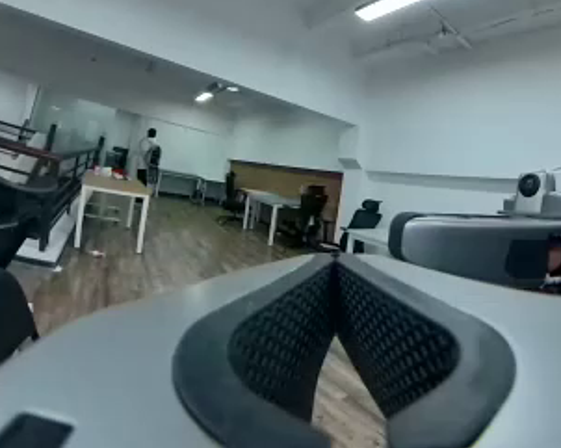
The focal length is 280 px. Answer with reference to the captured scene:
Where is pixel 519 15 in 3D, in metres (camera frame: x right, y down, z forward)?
(2.358, -1.871, 1.581)

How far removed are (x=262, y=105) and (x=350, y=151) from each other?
273.2cm

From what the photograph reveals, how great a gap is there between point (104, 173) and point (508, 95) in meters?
5.235

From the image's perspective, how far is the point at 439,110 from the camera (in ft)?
9.539

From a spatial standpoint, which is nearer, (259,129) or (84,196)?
(84,196)

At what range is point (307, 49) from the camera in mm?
3218

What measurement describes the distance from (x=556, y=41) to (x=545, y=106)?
2.478 feet

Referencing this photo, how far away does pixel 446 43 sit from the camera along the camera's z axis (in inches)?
98.41

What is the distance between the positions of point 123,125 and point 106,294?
512.7cm

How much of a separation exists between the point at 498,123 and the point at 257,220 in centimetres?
528.5

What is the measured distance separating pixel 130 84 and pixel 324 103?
4.354 meters

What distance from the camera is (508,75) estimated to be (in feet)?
6.948

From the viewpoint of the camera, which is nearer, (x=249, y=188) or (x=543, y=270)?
(x=543, y=270)

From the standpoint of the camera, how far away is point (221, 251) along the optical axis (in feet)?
14.008

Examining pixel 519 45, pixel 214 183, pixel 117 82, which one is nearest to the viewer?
pixel 519 45

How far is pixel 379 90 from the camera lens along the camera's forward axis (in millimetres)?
3653

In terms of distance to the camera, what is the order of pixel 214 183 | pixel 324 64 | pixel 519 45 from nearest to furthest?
1. pixel 519 45
2. pixel 324 64
3. pixel 214 183

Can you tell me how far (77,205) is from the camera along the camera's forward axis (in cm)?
401.8

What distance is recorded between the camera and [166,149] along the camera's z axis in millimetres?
5963

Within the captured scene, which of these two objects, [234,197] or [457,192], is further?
[234,197]

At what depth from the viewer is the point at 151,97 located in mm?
5451

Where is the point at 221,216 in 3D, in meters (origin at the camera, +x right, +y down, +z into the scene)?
(-1.330, -0.142, 6.589)

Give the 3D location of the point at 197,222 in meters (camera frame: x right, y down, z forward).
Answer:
(-1.645, 0.005, 5.772)
